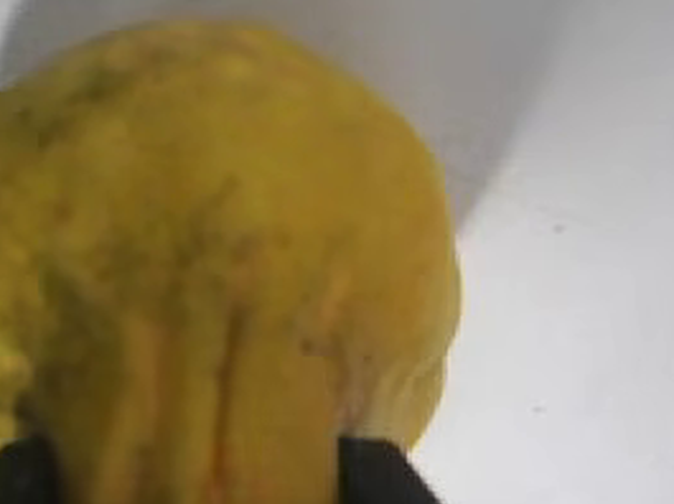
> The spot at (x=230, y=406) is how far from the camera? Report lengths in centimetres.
11
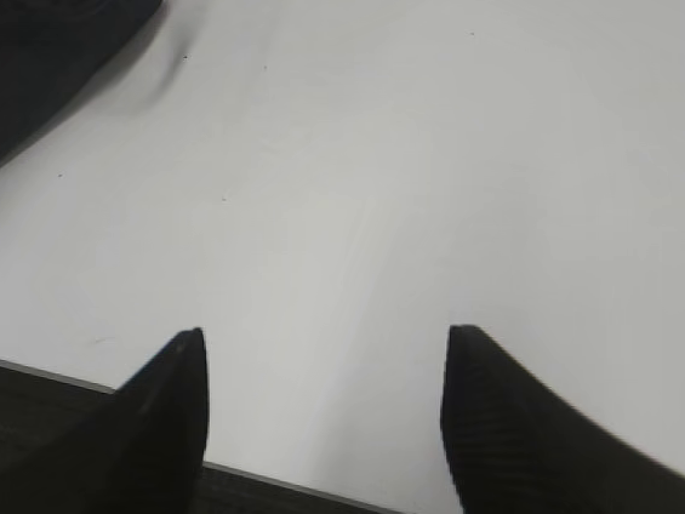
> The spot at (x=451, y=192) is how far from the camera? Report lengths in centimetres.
42
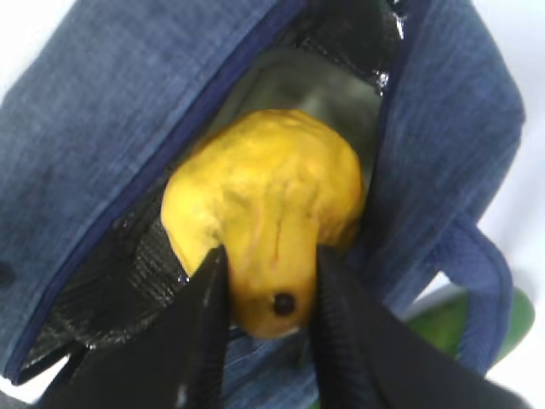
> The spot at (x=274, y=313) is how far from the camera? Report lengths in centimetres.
10
